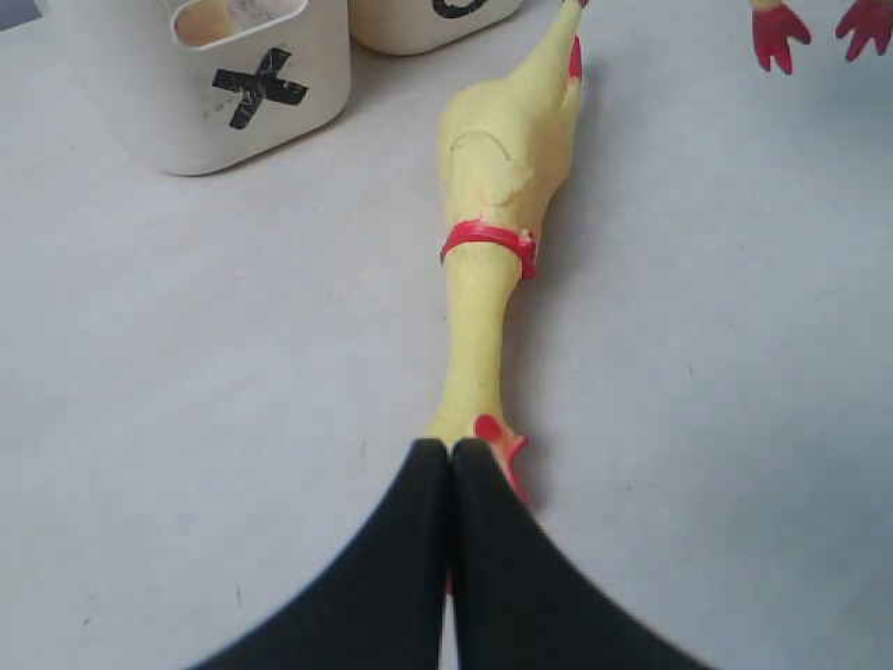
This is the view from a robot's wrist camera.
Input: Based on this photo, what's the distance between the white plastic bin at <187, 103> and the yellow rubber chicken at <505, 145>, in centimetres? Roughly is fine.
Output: 19 cm.
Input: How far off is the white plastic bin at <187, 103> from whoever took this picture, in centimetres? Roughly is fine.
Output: 40 cm.
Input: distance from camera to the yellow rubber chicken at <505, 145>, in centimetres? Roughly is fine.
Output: 35 cm.
